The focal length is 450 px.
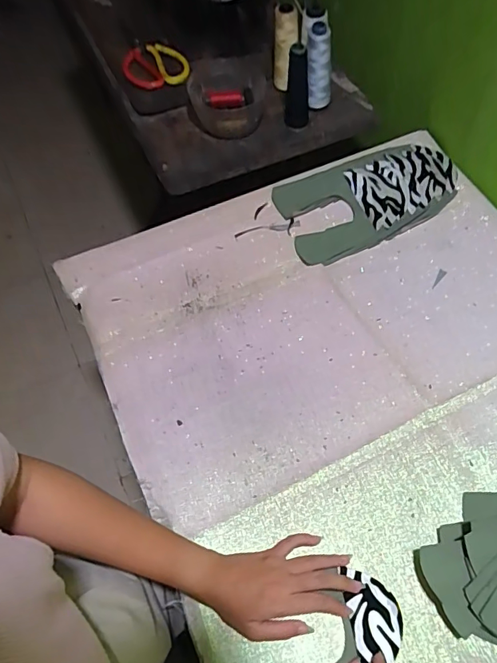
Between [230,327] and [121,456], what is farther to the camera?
[121,456]

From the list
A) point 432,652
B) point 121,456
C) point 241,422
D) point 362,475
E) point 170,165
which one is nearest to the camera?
point 432,652

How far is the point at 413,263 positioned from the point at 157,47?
1.978 ft

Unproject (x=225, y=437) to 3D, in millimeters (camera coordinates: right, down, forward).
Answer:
(-26, 129, 527)

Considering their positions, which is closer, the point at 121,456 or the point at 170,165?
the point at 170,165

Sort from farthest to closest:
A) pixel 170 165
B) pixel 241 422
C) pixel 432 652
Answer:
pixel 170 165
pixel 241 422
pixel 432 652

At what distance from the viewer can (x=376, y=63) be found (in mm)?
874

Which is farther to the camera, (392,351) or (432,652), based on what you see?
(392,351)

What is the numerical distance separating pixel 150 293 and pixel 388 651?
0.520m

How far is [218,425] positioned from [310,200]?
37.3 cm

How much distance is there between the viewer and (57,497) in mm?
374

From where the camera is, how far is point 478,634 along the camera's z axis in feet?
1.218

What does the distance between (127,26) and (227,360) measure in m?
0.732

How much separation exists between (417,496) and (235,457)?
212 millimetres

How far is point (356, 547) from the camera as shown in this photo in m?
0.437

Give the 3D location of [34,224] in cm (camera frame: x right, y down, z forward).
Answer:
(-71.8, -33.5, 173.8)

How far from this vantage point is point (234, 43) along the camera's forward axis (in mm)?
920

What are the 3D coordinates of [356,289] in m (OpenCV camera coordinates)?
(0.153, -0.051, 0.631)

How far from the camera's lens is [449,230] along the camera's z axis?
671 mm

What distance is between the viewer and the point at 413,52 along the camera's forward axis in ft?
2.577

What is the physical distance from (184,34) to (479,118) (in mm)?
548

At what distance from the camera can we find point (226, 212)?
71.9cm

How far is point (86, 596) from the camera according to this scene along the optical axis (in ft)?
1.151
